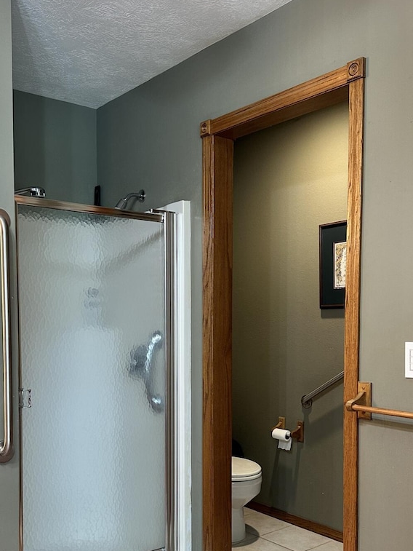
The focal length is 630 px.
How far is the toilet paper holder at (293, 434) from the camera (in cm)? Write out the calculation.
Endpoints: (273, 427), (304, 433)
Actual size ≈ 18.4 cm
Size in pixels = √((304 − 273)² + (433 − 427)²) = 32 px
Distance = focal length × actual size / size in pixels = 630 × 18.4 / 32 = 362.2 cm
